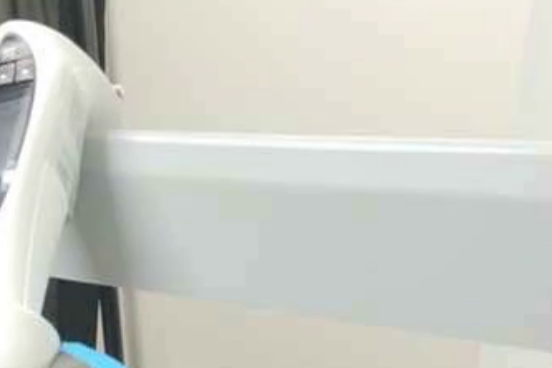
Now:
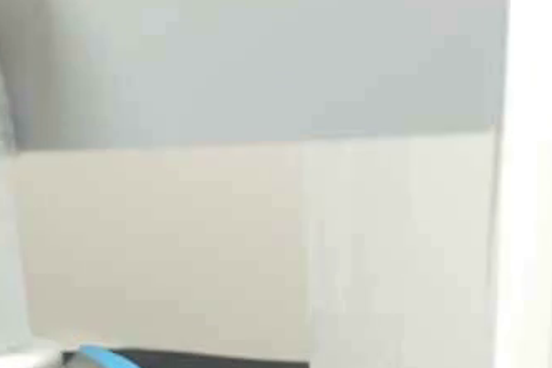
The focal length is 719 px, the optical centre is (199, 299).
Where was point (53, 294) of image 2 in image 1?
[186, 330]
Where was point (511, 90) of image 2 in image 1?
out of view
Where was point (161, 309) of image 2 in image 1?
[289, 361]
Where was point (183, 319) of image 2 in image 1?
out of view
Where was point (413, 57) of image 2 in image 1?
out of view
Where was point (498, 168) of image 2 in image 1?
out of view
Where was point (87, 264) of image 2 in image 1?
[222, 307]
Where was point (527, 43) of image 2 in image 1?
out of view
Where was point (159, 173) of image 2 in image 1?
hidden
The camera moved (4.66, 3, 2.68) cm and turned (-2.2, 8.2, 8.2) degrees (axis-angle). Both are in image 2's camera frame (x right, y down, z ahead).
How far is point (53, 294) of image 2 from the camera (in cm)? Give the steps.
Same point in image 1: (186, 330)
Lens distortion: small
With the camera's turn undone = (186, 330) rotated by (2.2, -8.2, -8.2) degrees = (85, 312)
Disparity in x = 85 − 53 = 32 px
Pixels from centre = 85 − 199 = -114 px
Depth = (focal length × move right − pixels from centre × move ahead) ÷ disparity = (719 × 4.66 − (-114) × 2.68) ÷ 32 = (3350.54 − (-305.52)) ÷ 32 = 3656.06 ÷ 32 = 114.3 cm
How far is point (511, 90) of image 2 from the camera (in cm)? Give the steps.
Same point in image 1: out of view, so can't triangulate
Estimated depth ≈ 14.4 cm
